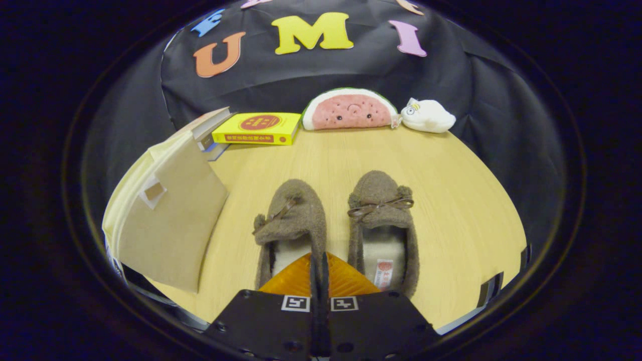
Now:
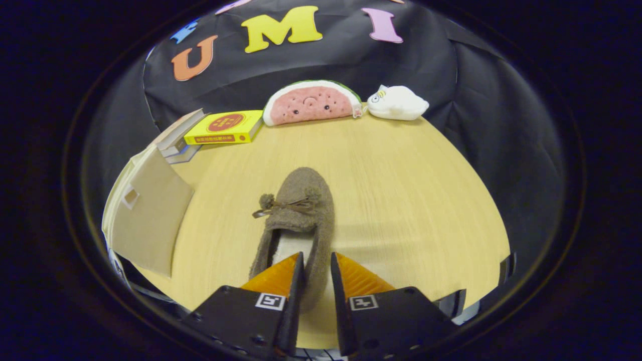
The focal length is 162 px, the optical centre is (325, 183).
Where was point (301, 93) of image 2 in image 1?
[345, 99]
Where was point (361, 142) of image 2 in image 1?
[405, 151]
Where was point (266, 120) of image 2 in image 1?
[306, 124]
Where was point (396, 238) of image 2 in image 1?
[456, 235]
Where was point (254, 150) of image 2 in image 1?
[295, 153]
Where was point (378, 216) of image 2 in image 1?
[440, 218]
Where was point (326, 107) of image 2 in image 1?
[368, 116]
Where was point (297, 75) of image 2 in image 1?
[328, 82]
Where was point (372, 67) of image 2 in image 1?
[399, 79]
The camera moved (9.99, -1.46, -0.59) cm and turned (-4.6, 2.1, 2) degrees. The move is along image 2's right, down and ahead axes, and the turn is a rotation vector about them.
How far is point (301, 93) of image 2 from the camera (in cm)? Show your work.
In image 1: (345, 99)
Lens distortion: too large to triangulate
Estimated depth ≈ 38.6 cm
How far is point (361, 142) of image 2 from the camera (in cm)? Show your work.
In image 1: (405, 151)
Lens distortion: too large to triangulate
Estimated depth ≈ 37.2 cm
